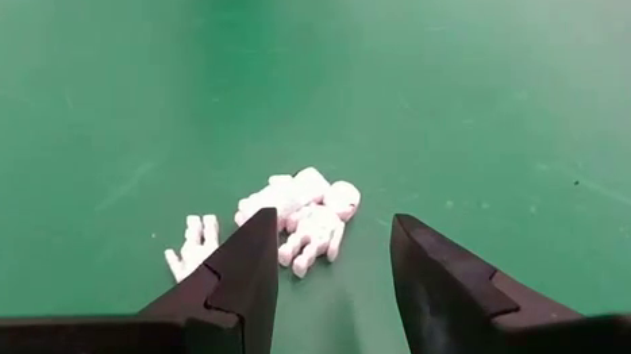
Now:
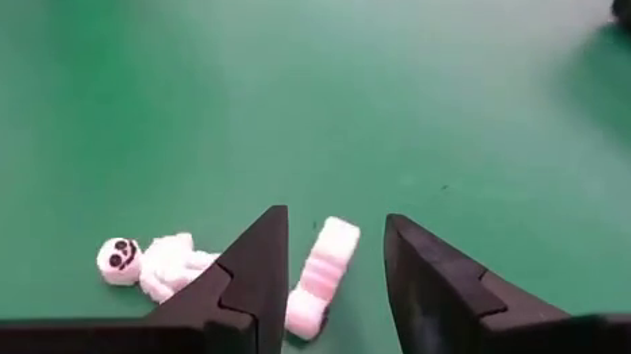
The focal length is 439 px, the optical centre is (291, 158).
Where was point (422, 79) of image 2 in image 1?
[572, 75]
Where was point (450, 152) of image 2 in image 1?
[590, 151]
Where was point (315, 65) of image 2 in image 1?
[466, 44]
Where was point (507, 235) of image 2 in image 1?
out of view
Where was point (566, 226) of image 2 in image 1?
out of view
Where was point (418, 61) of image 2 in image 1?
[571, 57]
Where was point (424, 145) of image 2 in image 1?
[565, 140]
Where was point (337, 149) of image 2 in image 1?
[478, 127]
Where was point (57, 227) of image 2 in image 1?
[234, 146]
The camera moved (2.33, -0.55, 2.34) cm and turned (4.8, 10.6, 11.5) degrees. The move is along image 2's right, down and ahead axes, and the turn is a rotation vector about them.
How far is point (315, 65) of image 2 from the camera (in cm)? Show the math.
In image 1: (466, 44)
Lens distortion: small
Without the rotation = (466, 44) rotated by (-4.8, -10.6, -11.5) degrees = (355, 65)
Parallax in x = 355 - 315 = 40 px
Pixels from centre = 355 - 291 = 64 px
Depth = (focal length * move right - pixels from centre * move ahead) / parallax = (439 * 2.33 - 64 * 2.34) / 40 = (1022.87 - 149.76) / 40 = 873.11 / 40 = 21.8 cm
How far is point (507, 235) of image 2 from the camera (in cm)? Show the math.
In image 1: out of view, so can't triangulate
Depth by eye: about 15.0 cm
